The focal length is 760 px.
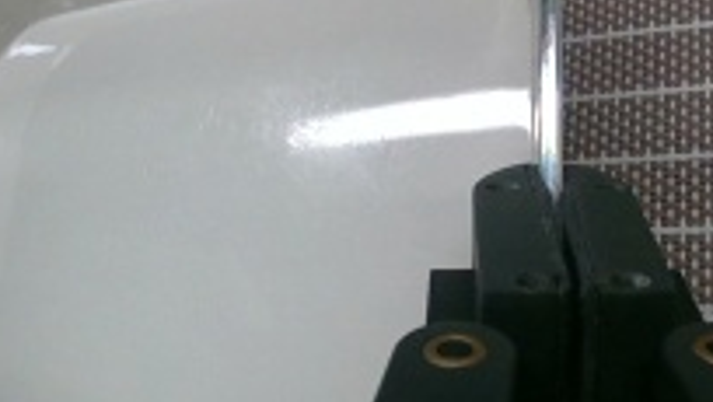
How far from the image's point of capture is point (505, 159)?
12.1 centimetres

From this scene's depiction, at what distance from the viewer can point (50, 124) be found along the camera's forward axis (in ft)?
0.631

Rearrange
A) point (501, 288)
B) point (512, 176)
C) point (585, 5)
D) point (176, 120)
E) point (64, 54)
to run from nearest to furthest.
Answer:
1. point (501, 288)
2. point (512, 176)
3. point (585, 5)
4. point (176, 120)
5. point (64, 54)

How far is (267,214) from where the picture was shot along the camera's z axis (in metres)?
0.150

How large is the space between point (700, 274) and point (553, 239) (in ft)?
0.143

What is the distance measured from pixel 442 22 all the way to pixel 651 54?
0.039 m

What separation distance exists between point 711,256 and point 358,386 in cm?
5.9

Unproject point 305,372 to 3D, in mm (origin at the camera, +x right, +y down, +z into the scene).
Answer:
(-8, 28, 129)

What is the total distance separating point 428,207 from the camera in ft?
0.415

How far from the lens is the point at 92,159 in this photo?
0.600 feet

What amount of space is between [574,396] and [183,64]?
130 millimetres

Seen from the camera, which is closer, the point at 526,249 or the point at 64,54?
the point at 526,249

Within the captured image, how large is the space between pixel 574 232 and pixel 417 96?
6.1 centimetres

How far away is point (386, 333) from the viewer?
12.1 cm

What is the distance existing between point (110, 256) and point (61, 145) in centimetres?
3.4

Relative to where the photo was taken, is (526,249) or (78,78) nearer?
(526,249)

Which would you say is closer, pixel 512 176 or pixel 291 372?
pixel 512 176

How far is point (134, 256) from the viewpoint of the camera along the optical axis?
168 millimetres

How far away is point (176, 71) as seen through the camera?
17.8 cm

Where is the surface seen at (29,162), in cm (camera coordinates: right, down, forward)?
(-7.5, -0.9, 19.2)

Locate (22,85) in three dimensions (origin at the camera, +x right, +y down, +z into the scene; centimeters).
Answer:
(-8.0, -2.8, 20.1)

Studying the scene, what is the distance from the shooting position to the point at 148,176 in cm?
17.3

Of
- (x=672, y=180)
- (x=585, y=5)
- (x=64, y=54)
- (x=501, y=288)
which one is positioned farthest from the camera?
(x=64, y=54)
